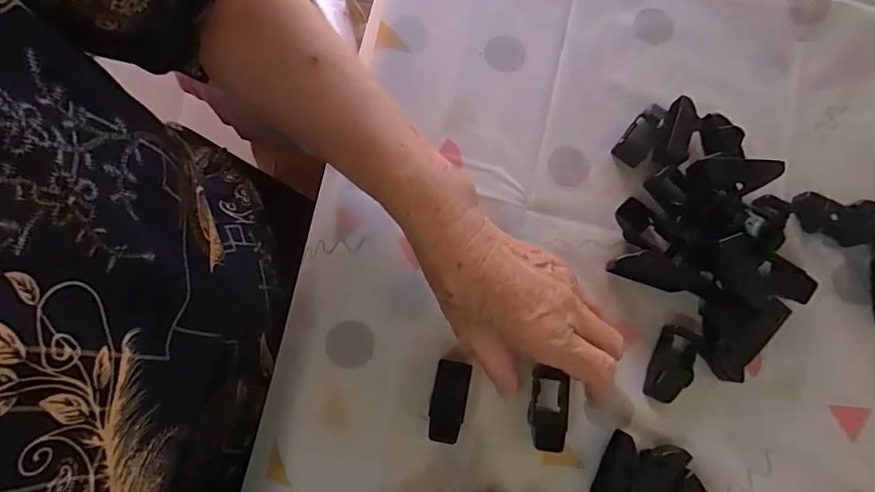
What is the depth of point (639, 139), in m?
0.368
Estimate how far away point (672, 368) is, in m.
0.328
